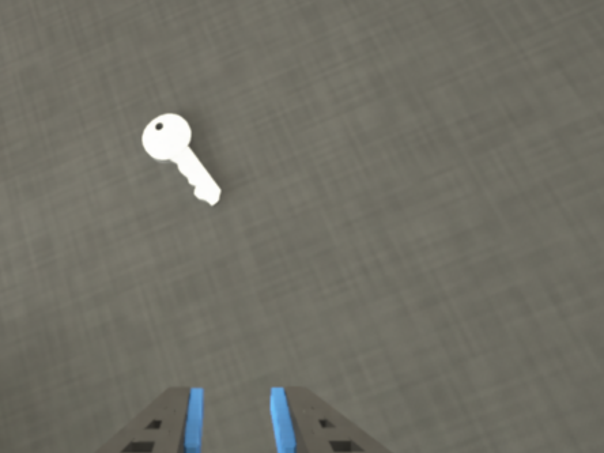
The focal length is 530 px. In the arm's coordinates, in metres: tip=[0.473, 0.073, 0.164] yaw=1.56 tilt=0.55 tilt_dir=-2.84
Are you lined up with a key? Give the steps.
Key: pixel (180, 154)
Going straight down, the gripper lands at: (276, 405)
Error right in the picture: about -0.034 m
Error up in the picture: about 0.096 m
Picture right, in the arm's axes = (cos(yaw), sin(yaw)) = (cos(1.56), sin(1.56)) = (0.011, 1.000)
Picture up, in the arm's axes = (-sin(yaw), cos(yaw)) = (-1.000, 0.011)
Move = error right * picture right + error up * picture up = -0.034 * (0.011, 1.000) + 0.096 * (-1.000, 0.011) = (-0.096, -0.033) m
Target = tip + move = (0.473, 0.073) + (-0.096, -0.033) = (0.377, 0.040) m
Distance to move = sqrt((-0.096)^2 + (-0.033)^2) = 0.102 m
Lined up (within 0.02 m)? 0.102 >= 0.02, so no
